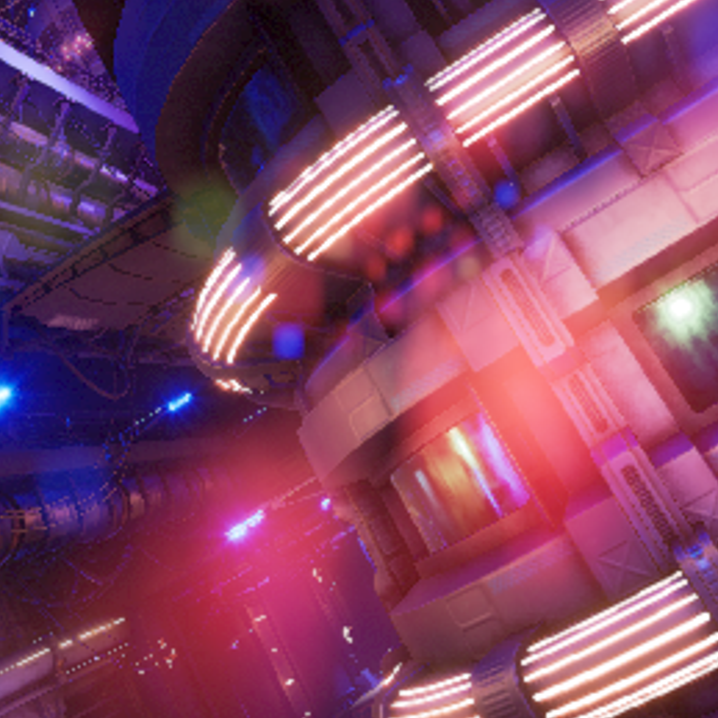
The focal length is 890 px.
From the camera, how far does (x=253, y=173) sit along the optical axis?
35.4 ft

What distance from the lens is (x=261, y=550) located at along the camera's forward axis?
3995cm

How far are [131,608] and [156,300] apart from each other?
2295 cm

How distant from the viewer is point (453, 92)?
25.0ft

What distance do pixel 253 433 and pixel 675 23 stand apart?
3076 centimetres

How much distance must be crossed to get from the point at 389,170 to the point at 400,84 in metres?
0.78

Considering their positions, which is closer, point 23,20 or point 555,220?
point 555,220

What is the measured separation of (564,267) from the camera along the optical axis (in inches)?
314

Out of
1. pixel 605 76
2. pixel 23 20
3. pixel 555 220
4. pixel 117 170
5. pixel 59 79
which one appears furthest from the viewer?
pixel 23 20

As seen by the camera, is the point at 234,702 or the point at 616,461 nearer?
the point at 616,461

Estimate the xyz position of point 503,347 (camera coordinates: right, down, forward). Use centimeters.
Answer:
(133, -14, 801)

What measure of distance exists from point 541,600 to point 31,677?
93.8 ft

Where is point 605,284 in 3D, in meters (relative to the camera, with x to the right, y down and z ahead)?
(2.29, -0.72, 8.00)

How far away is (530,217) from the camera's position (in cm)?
822

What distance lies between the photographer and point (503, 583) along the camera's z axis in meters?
8.42

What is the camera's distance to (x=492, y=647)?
342 inches

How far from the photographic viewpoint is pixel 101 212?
24.3 m

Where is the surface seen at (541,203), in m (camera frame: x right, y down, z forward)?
(1.76, -1.50, 8.19)

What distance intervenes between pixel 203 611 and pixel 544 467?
3627 cm

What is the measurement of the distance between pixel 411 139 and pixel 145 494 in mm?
23446

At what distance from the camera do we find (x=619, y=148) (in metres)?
8.04

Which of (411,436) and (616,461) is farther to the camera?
(411,436)

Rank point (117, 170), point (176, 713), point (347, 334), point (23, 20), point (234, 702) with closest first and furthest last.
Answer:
point (347, 334) < point (117, 170) < point (176, 713) < point (234, 702) < point (23, 20)
